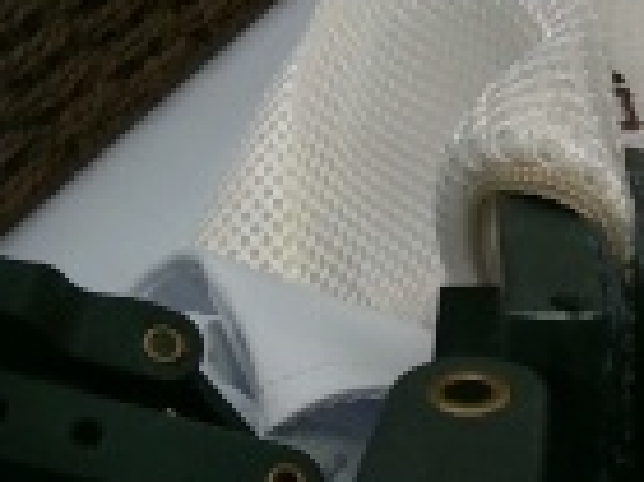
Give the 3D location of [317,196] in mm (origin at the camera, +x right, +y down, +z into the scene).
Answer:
(0, -8, 188)

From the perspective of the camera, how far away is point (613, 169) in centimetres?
9.6

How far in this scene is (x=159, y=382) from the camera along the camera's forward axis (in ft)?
0.448

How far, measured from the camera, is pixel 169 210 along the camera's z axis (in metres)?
0.279

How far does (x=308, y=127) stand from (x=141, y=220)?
0.327 feet

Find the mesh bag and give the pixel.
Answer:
(549,136)

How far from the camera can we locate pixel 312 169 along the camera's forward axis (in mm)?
190

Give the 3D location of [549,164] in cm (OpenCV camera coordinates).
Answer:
(2.2, -0.7, 9.4)

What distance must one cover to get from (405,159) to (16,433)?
85 millimetres

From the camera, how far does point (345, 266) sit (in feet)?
0.603

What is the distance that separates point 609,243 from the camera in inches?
3.56

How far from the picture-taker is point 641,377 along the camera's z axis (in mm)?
83

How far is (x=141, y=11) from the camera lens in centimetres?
29.4
